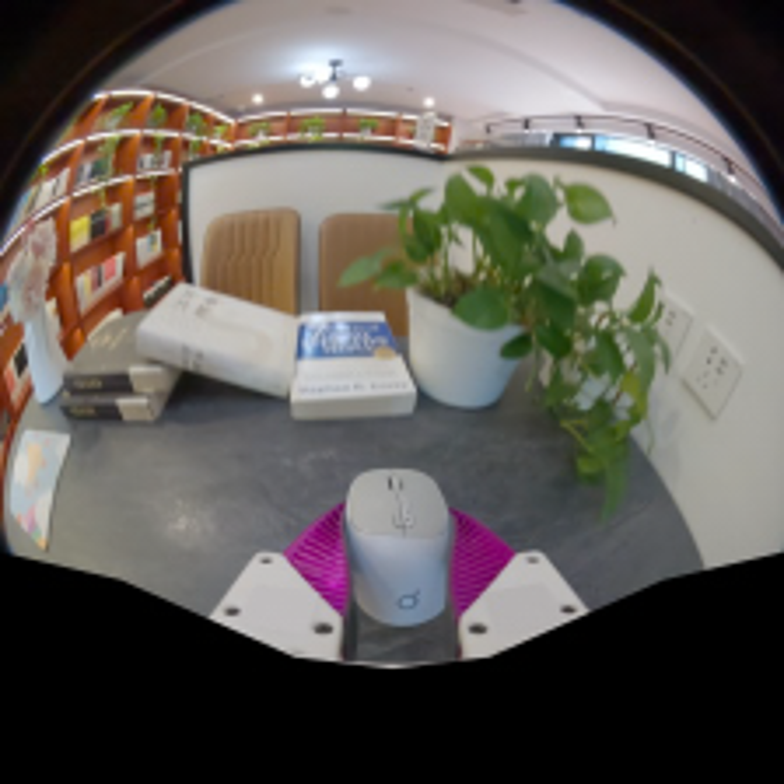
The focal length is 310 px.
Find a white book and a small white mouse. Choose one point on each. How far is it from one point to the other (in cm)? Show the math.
White book: at (348, 365), depth: about 37.0 cm
Small white mouse: at (411, 533), depth: about 11.2 cm
Offset in the image plane: about 10.7 cm
Depth offset = 37.0 - 11.2 = 25.8 cm
Straight-line distance = sqrt(offset in the image plane^2 + depth offset^2) = sqrt(10.7^2 + 25.8^2) = 27.9 cm
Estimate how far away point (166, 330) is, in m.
0.274
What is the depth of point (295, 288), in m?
1.065
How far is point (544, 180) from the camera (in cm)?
19.1
